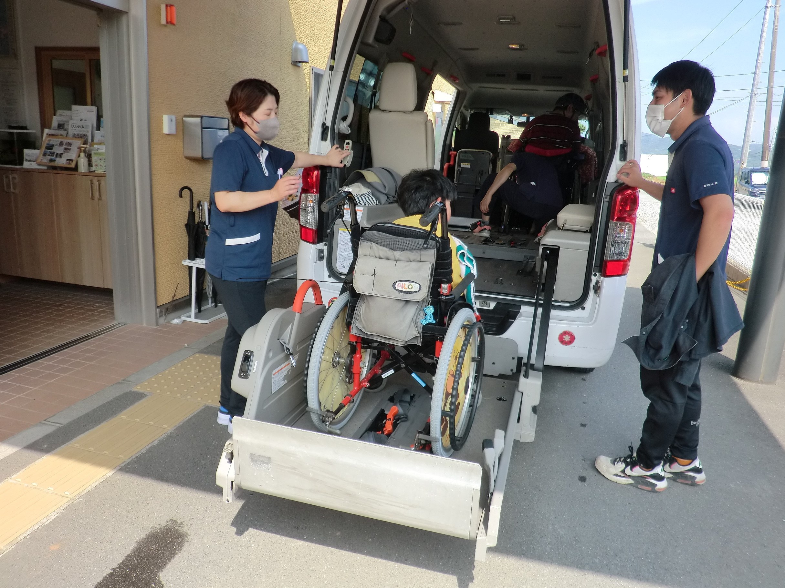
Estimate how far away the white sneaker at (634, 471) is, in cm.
253.1
